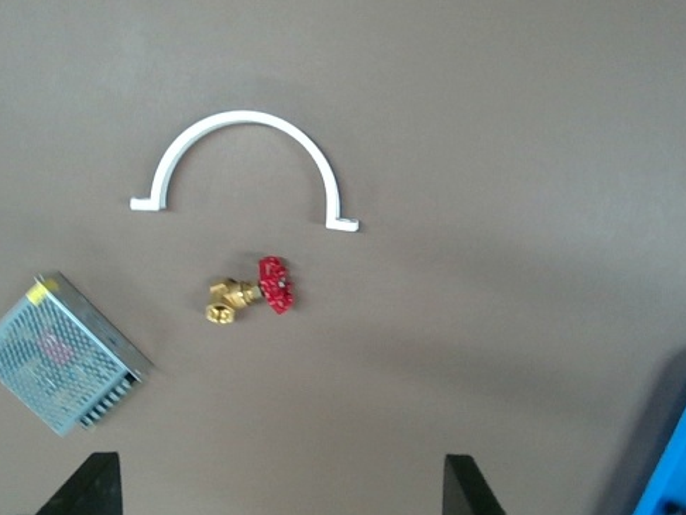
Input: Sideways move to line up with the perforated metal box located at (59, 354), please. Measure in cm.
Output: From here, 22.5 cm to the left.
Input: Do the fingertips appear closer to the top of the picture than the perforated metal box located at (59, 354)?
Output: No.
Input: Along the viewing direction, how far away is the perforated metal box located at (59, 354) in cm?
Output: 49.9 cm from the camera.
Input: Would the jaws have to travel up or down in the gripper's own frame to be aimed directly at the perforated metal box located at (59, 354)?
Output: Move the gripper down.
